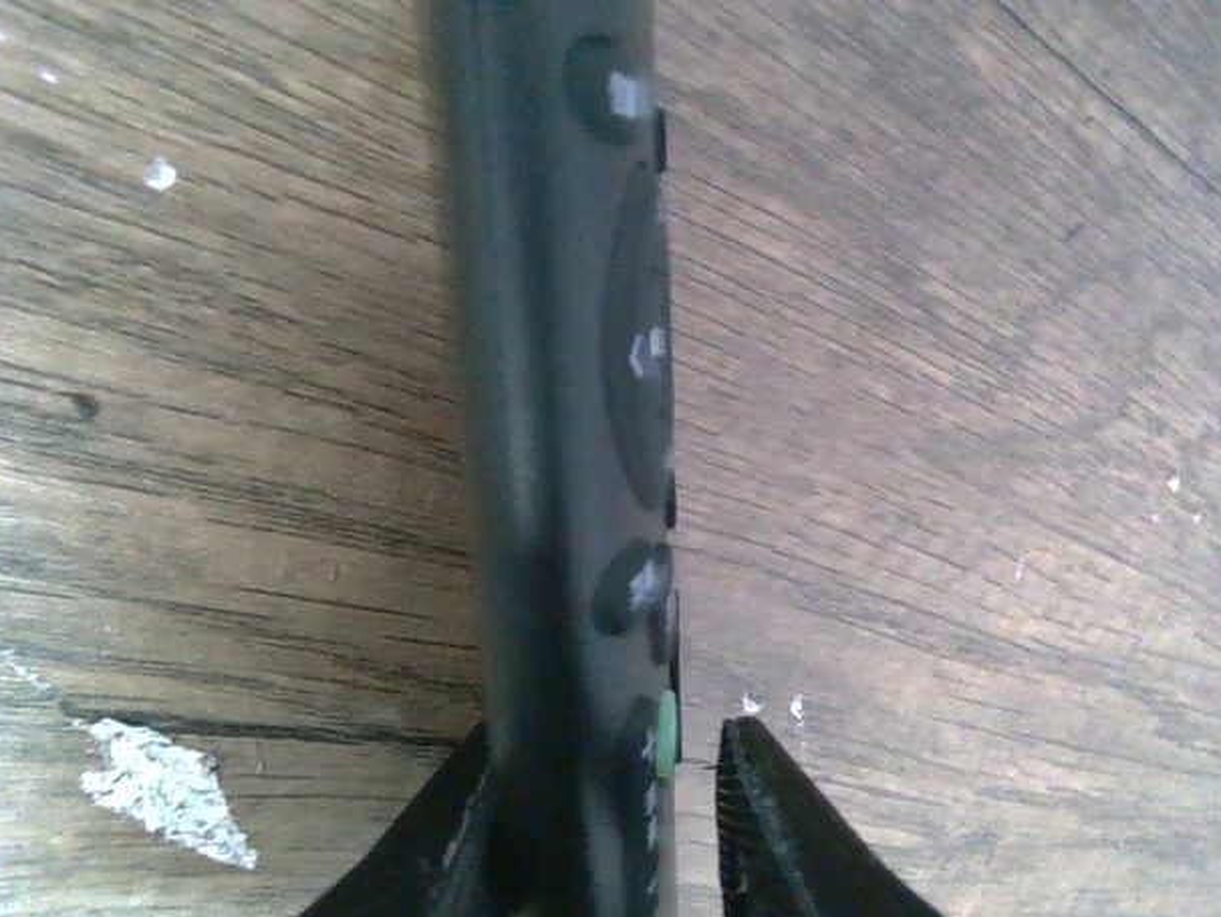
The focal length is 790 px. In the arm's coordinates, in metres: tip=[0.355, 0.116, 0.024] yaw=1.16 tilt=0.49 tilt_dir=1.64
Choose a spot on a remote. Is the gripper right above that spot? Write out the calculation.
Remote: pixel (549, 85)
Spot straight below the gripper: (635, 767)
Offset right in the picture ≈ -0.012 m
Offset up in the picture ≈ 0.073 m
Picture right, in the arm's axes = (cos(yaw), sin(yaw)) = (cos(1.16), sin(1.16)) = (0.399, 0.917)
Picture up, in the arm's axes = (-sin(yaw), cos(yaw)) = (-0.917, 0.399)
Move = offset right · picture right + offset up · picture up = -0.012 · (0.399, 0.917) + 0.073 · (-0.917, 0.399) = (-0.072, 0.018) m
Target = tip + move = (0.355, 0.116) + (-0.072, 0.018) = (0.283, 0.134) m
Distance to move = √((-0.072)² + 0.018²) = 0.074 m
Lined up (within 0.02 m)? 0.074 ≥ 0.02, so no
